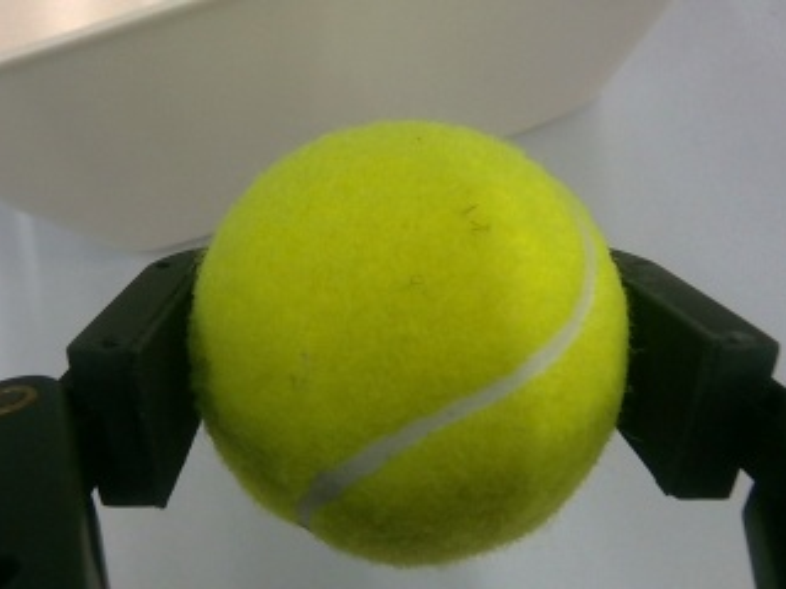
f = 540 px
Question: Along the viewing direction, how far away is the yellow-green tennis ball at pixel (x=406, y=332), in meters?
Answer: 0.067

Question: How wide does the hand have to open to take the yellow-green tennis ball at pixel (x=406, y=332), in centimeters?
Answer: 6.4

